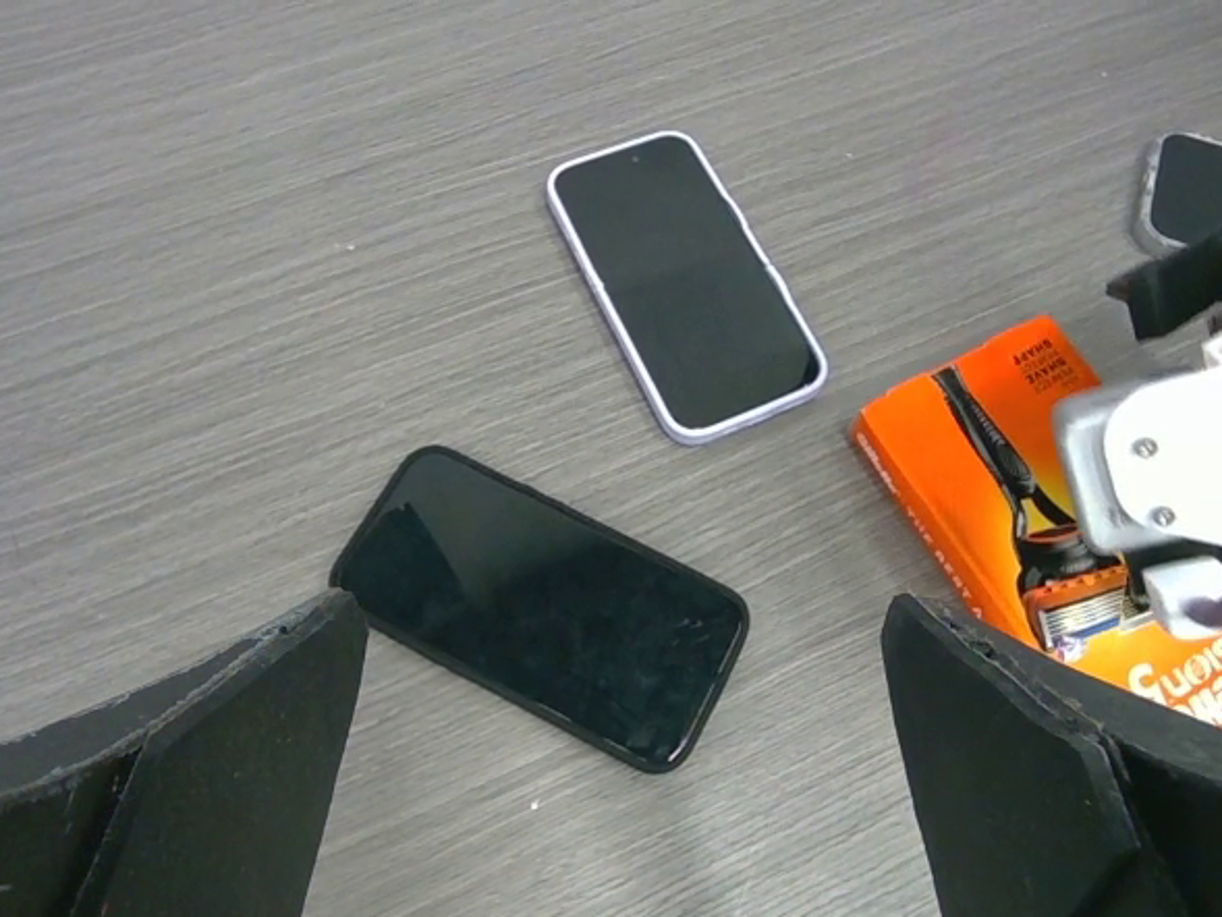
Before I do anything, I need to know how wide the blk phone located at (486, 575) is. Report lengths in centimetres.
about 7.5 centimetres
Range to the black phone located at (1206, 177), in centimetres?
about 43.5 centimetres
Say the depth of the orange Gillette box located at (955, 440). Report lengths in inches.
about 14.2 inches
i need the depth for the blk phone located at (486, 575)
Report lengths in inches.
about 13.5 inches
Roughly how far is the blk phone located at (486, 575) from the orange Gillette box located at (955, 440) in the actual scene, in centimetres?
about 19.3 centimetres
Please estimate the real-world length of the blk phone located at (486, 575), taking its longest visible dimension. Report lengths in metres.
about 0.152 metres
